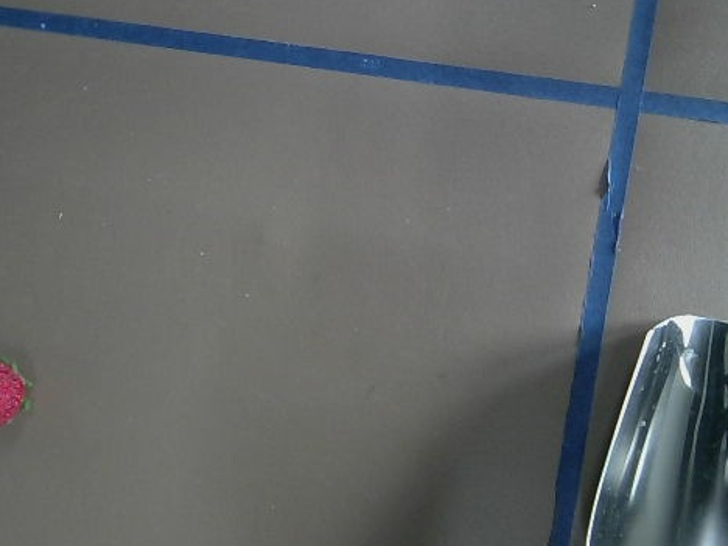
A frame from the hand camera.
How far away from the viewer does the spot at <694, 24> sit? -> ~32.2 centimetres
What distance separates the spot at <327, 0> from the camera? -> ~34.5 centimetres
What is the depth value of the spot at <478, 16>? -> ~33.5 centimetres
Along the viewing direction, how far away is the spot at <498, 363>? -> ~31.9 centimetres
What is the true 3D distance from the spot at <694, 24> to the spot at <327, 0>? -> ~16.8 centimetres
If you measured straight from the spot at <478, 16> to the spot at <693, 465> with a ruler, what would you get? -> ~21.8 centimetres
